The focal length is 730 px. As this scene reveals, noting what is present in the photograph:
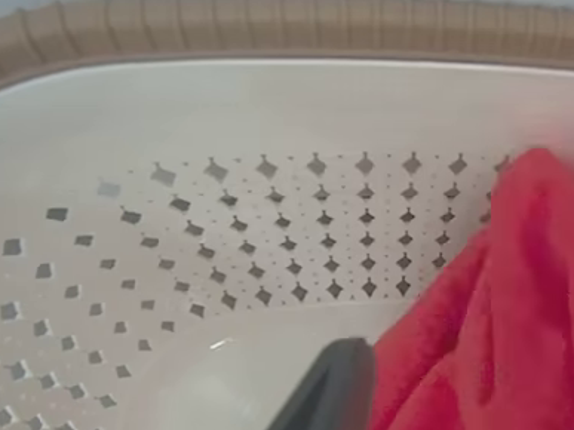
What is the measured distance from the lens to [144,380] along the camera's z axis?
0.273 meters

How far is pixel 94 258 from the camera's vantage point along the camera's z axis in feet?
0.735

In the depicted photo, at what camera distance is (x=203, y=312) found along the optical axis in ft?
0.848

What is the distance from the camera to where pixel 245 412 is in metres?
0.268

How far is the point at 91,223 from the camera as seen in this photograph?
210mm
